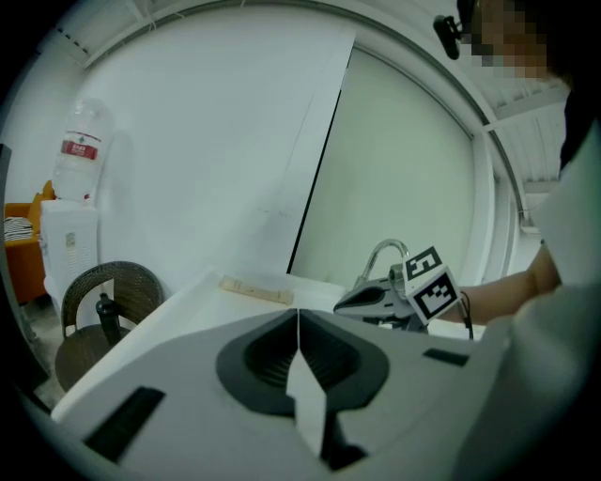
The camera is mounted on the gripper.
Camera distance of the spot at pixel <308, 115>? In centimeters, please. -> 40.7cm
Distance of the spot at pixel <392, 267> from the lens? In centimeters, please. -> 20.9cm
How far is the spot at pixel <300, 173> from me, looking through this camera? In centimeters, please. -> 43.3cm
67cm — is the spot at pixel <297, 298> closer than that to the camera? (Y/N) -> Y
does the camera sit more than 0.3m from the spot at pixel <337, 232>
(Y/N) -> Y
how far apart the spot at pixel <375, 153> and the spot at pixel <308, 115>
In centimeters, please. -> 41.6cm
